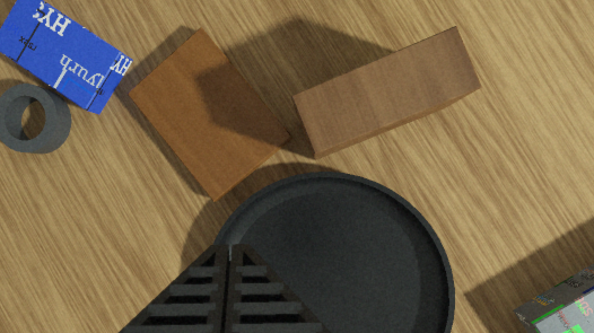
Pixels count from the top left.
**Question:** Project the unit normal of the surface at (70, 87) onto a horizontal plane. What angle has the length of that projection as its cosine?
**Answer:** about 90°

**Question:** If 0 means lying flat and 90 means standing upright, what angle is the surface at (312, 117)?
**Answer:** about 0°

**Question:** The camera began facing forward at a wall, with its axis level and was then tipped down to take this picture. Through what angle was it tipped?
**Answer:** about 87°

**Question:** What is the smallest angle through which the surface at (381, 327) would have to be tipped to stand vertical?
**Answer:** about 90°

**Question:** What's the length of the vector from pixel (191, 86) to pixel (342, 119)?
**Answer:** about 12cm

